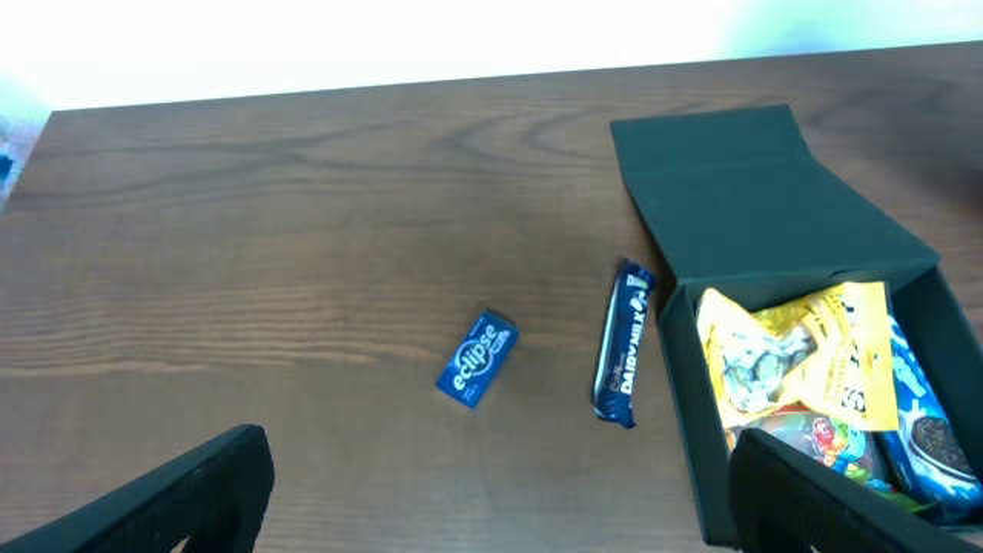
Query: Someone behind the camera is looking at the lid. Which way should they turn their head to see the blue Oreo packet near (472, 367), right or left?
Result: Left
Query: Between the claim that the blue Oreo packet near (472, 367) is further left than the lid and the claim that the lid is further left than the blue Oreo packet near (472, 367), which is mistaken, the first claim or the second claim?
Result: The second claim
